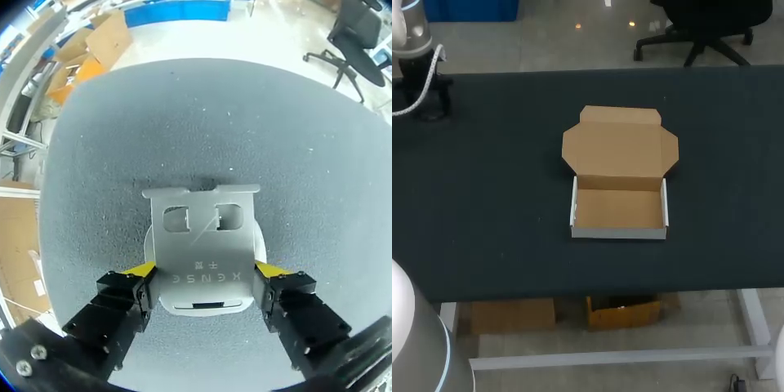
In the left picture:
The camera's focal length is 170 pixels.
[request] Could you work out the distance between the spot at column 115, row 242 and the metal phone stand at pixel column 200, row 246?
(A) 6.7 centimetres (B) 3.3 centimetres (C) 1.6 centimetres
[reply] (A)
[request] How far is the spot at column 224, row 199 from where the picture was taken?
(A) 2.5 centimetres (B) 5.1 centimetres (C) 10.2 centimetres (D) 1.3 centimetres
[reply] (C)
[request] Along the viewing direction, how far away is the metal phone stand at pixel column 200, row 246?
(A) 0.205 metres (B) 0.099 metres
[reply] (B)
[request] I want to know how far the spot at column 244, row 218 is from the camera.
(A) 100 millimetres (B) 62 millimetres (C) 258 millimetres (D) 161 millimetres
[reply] (A)
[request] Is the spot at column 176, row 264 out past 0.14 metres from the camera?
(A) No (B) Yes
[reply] (A)
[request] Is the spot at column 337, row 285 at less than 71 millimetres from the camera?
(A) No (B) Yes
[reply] (A)
